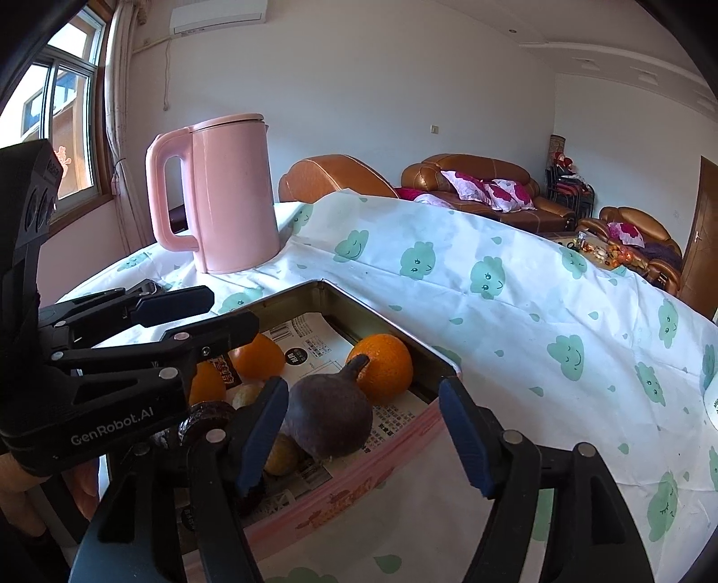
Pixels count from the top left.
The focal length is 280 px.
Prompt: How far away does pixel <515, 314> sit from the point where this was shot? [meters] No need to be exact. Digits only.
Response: 0.27

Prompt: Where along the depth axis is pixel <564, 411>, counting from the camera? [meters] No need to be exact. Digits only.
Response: 0.16

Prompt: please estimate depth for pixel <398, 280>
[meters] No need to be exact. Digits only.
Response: 0.33

